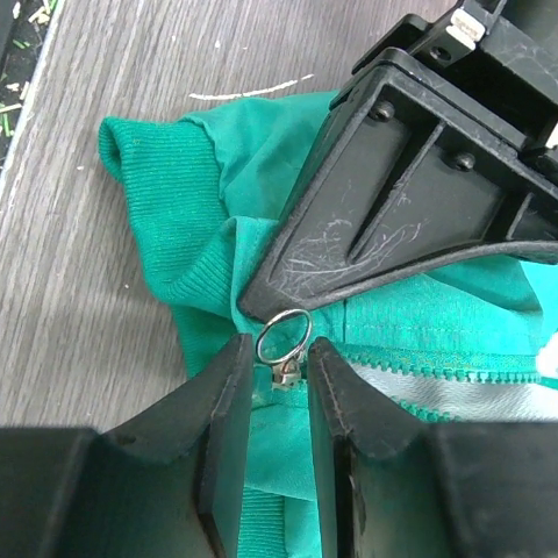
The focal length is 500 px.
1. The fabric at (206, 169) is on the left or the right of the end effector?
Left.
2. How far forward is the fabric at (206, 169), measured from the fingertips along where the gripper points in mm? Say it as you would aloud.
Eighty millimetres.
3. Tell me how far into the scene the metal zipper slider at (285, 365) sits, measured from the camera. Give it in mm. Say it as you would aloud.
One hundred fifty-six millimetres.
